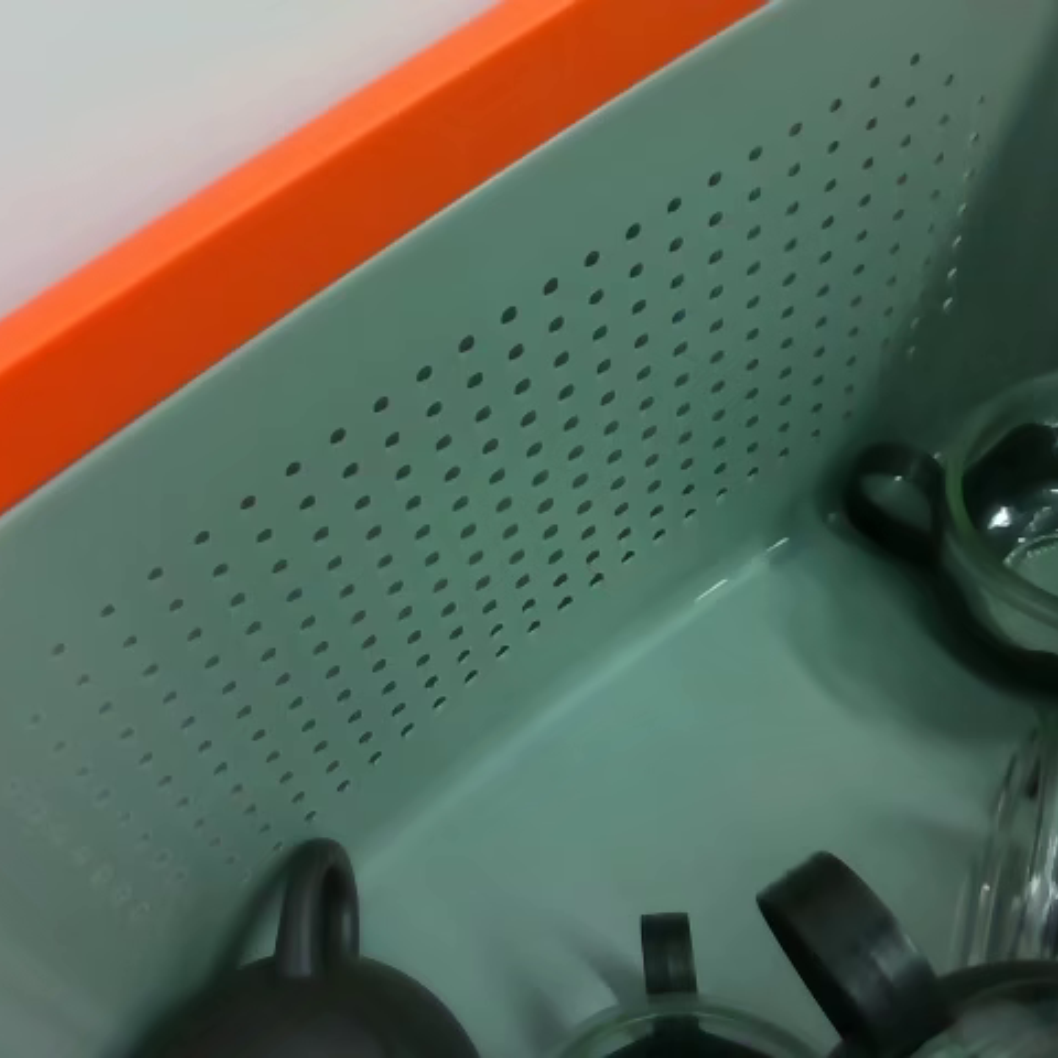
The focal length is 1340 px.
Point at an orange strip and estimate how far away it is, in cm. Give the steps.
Position in the image: (164, 309)
Edges: (172, 209), (257, 333)
Size in the image = √((257 − 172)² + (333 − 209)²) = 150 px
Actual size ≈ 2.3 cm
Depth = focal length × actual size / size in the image = 1340 × 2.3 / 150 = 20.5 cm
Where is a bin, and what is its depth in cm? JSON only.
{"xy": [492, 574], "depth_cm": 29.8}
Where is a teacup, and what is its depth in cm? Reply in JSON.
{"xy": [1054, 541], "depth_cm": 34.8}
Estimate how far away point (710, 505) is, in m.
0.340
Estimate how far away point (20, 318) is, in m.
0.193
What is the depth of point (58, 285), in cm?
19.5
